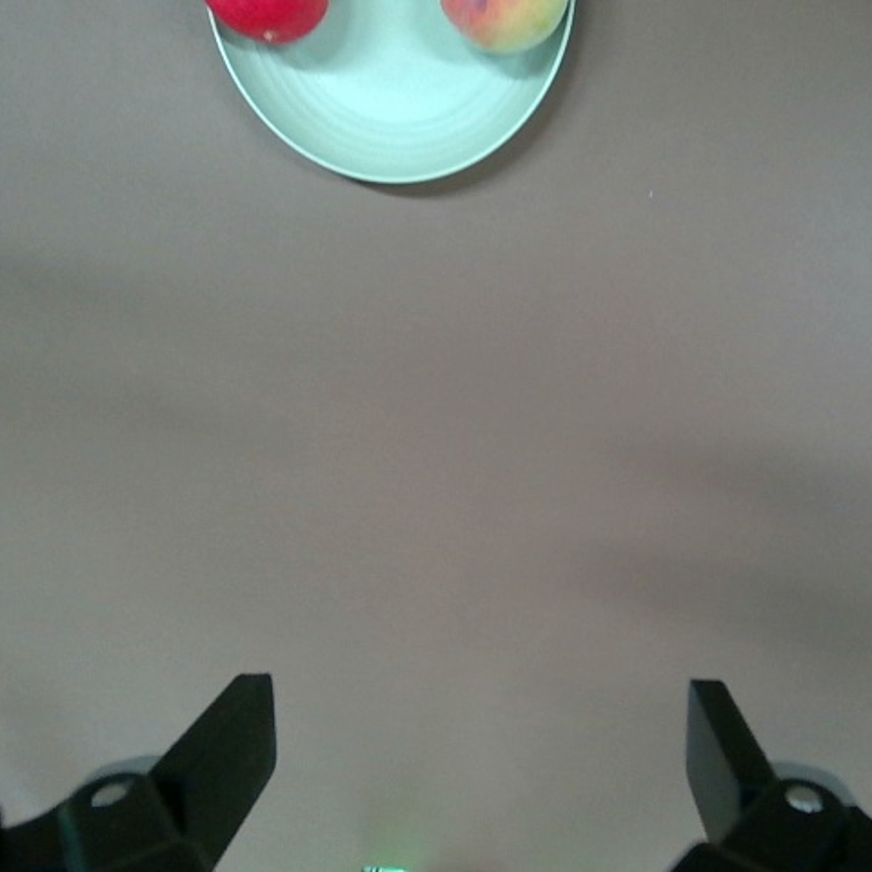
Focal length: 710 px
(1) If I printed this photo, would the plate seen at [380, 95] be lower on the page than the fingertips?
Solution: no
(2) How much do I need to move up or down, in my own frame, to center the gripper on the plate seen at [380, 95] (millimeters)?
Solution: up by 249
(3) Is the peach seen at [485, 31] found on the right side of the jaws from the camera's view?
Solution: no
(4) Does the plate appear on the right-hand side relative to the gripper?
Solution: no
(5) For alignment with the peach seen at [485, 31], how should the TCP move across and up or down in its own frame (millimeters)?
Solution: left by 14 and up by 264
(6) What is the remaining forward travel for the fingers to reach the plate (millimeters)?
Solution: 325
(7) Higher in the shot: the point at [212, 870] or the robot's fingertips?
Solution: the robot's fingertips
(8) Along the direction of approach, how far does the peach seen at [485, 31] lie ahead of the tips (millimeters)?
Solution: 268
